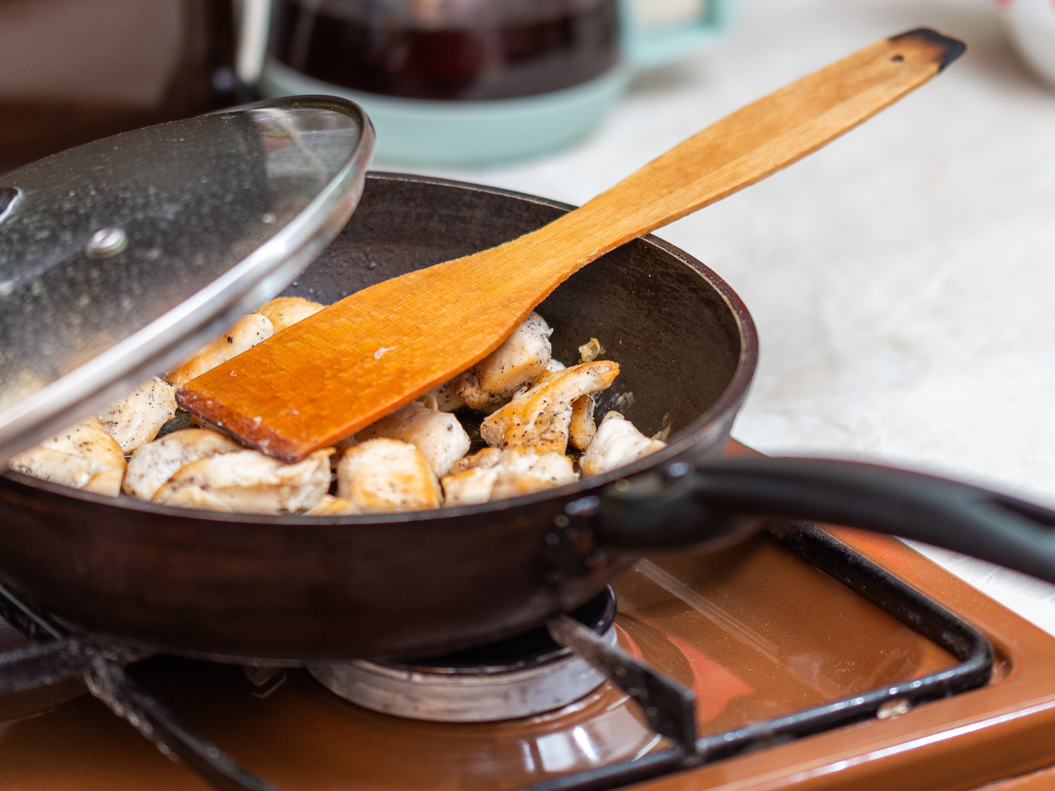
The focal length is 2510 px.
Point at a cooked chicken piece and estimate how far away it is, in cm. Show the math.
Pixel: (249, 484)
Endpoints: (158, 488), (329, 479)
Size in the image = √((329 − 158)² + (488 − 479)²) = 171 px
Physical size ≈ 5.1 cm
Depth = focal length × physical size ÷ size in the image = 2510 × 5.1 ÷ 171 = 74.9 cm
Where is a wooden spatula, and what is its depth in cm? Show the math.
Pixel: (519, 273)
Endpoints: (221, 426), (956, 42)
Size in the image = √((956 − 221)² + (426 − 42)²) = 829 px
Physical size ≈ 27.2 cm
Depth = focal length × physical size ÷ size in the image = 2510 × 27.2 ÷ 829 = 82.4 cm
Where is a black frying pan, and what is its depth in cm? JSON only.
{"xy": [501, 538], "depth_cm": 70.5}
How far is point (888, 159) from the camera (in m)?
1.171
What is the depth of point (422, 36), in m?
1.082
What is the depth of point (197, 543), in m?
0.697
